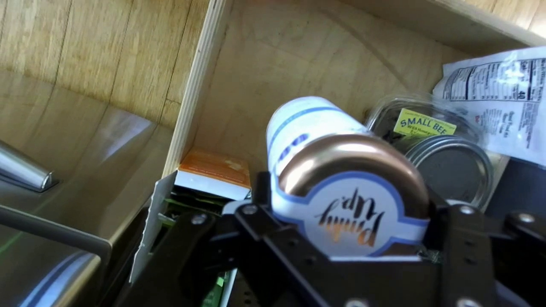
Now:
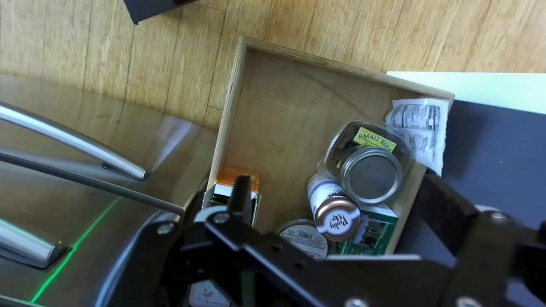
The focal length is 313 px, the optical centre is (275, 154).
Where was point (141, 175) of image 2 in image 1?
[41, 183]
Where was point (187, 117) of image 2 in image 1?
[139, 112]
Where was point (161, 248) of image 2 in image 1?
on the gripper
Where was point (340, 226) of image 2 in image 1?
hidden
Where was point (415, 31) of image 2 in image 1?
hidden
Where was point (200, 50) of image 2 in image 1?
[161, 27]
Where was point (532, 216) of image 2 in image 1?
out of view
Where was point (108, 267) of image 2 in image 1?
out of view
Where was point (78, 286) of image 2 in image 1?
out of view
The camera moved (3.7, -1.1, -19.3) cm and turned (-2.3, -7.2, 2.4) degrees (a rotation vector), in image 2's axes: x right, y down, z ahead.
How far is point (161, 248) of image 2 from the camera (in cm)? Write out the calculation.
Same point in image 1: it moves with the camera, so can't triangulate
Depth by eye: about 9.8 cm
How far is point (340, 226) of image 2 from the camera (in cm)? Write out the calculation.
Same point in image 1: hidden, so can't triangulate
Depth by eye: about 45.7 cm
